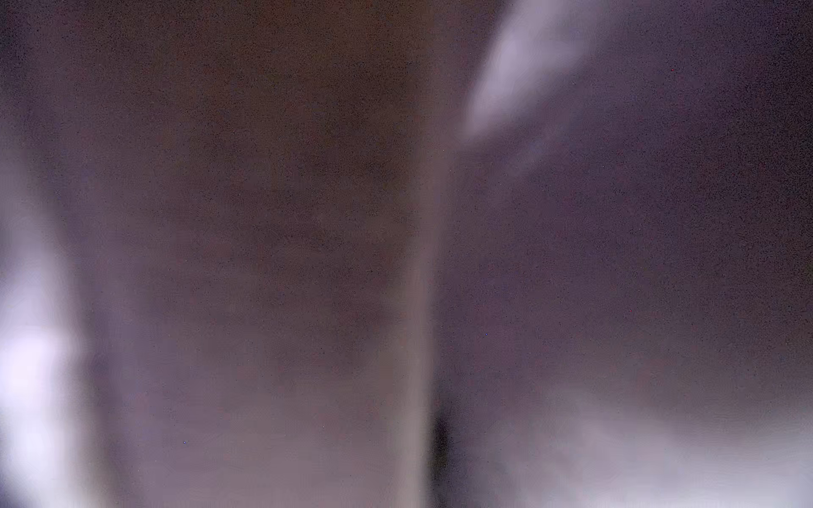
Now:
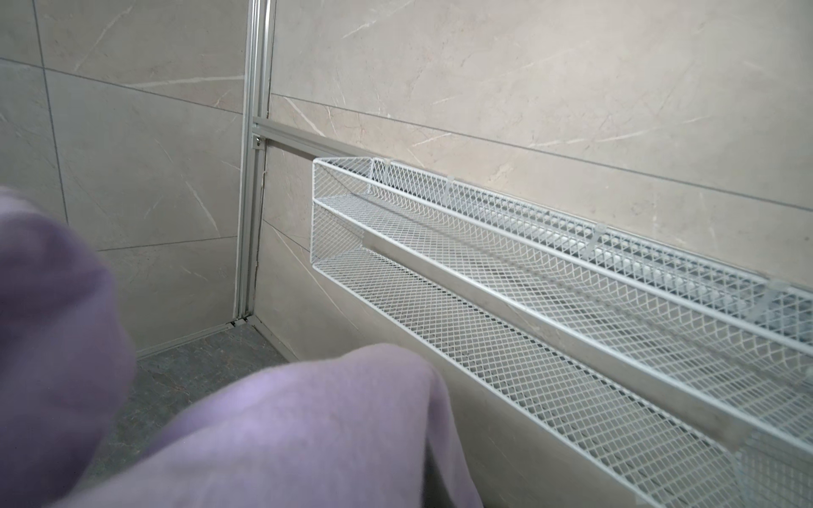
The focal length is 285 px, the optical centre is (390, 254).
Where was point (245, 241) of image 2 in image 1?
out of view
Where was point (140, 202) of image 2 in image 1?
out of view
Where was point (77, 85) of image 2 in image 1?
out of view
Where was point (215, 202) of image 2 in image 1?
out of view
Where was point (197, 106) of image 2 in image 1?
out of view
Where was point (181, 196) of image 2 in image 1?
out of view
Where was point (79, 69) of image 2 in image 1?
out of view
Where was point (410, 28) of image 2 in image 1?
out of view
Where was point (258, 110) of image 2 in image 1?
out of view
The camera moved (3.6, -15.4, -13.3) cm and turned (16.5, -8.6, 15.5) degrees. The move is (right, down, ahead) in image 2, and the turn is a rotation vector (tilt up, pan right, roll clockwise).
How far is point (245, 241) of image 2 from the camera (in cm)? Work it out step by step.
In image 1: out of view, so can't triangulate
Estimated depth ≈ 66.9 cm
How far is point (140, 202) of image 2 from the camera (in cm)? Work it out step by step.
In image 1: out of view, so can't triangulate
Estimated depth ≈ 51.1 cm
